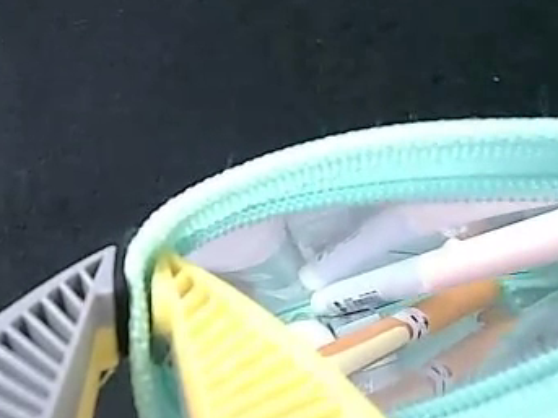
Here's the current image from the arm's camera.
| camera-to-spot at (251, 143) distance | 30 centimeters |
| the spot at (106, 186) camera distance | 30 centimeters |
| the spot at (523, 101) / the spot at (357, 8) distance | 7 centimeters |
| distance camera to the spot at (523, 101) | 31 centimeters |
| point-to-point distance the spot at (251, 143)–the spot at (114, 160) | 6 centimeters |
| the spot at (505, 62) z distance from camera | 31 centimeters |
